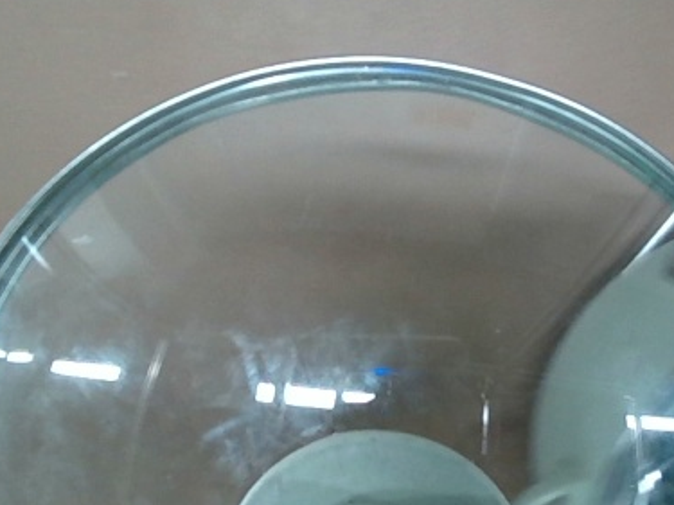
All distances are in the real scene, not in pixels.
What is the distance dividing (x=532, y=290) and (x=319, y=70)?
7.13 inches

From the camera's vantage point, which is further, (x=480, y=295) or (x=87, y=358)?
(x=480, y=295)

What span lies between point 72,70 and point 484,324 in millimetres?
248

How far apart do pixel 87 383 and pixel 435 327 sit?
0.589 feet

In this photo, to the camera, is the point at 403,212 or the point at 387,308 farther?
the point at 387,308

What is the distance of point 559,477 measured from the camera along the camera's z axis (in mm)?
289

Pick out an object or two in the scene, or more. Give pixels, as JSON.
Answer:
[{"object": "lid", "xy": [288, 301]}]

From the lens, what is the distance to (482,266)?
33.6 cm

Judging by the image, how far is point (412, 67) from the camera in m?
0.19

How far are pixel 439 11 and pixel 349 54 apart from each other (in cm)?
5.0

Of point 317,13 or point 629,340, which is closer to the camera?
point 629,340

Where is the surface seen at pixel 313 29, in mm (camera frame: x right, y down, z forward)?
(-11, -112, 370)

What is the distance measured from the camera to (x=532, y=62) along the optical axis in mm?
363

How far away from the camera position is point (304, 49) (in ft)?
1.22

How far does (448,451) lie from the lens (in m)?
0.16

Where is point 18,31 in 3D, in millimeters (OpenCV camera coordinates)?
(-159, -110, 384)

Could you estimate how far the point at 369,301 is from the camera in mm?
336

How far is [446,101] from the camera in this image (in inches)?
11.71
